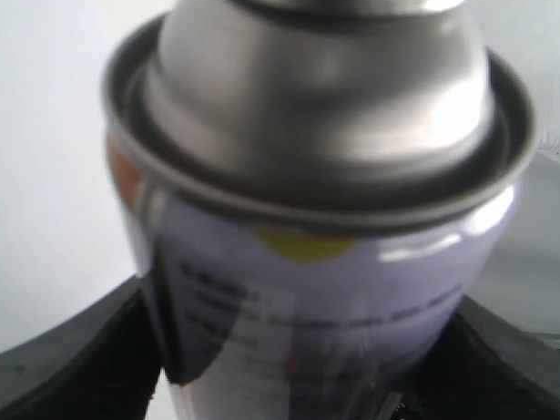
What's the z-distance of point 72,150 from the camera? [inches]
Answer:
7.3
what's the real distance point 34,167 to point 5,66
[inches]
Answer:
1.4
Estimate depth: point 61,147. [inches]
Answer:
7.1
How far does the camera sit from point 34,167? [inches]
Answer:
6.6
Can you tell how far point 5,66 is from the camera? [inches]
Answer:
6.2
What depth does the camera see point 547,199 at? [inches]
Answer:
32.5
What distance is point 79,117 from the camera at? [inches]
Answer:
7.5
